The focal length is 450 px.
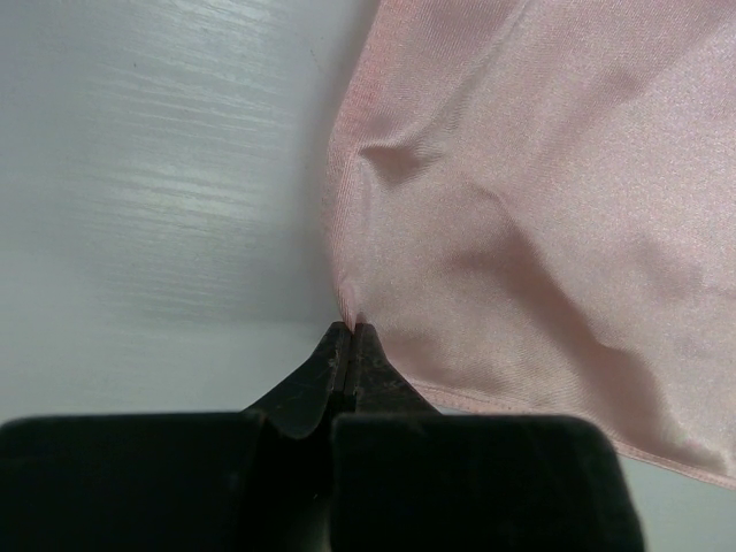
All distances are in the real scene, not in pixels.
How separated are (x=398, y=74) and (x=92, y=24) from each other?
78 mm

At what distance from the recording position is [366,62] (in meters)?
0.119

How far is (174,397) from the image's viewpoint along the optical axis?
0.551 feet

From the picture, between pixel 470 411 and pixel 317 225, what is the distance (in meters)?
0.096

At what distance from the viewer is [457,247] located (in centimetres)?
14.6

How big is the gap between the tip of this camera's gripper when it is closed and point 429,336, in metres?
0.029

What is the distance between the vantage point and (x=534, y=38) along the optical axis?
0.392 feet

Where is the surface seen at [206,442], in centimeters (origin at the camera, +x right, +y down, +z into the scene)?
(-1.2, 1.2, 3.2)

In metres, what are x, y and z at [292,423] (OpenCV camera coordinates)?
(-0.012, 0.022, 0.069)

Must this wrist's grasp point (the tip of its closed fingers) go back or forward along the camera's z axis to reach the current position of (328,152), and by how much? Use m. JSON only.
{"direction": "back", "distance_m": 0.020}

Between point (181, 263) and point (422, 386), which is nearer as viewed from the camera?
point (181, 263)

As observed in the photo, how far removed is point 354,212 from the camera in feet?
0.451

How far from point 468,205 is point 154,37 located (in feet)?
0.317

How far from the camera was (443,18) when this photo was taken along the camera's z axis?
115 mm

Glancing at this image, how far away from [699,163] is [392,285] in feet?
0.338

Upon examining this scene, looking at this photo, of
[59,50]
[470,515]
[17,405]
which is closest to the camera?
[470,515]

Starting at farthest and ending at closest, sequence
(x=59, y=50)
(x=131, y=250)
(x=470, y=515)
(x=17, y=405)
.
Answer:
(x=17, y=405) > (x=131, y=250) > (x=59, y=50) > (x=470, y=515)

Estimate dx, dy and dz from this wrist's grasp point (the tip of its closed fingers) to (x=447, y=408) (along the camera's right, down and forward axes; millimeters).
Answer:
(36, 33, 27)

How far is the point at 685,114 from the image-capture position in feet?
0.430

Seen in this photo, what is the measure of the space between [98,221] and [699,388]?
22.9 centimetres

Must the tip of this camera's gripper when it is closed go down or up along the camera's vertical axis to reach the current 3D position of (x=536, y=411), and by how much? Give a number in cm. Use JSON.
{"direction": "down", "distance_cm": 3.5}

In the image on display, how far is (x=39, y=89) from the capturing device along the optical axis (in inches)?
4.59

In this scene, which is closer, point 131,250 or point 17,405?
point 131,250

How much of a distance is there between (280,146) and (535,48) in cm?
7.5

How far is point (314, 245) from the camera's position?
14.3 centimetres

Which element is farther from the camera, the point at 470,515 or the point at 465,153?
the point at 465,153

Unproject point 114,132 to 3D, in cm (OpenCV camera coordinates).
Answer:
(-7.1, -4.1, 12.3)
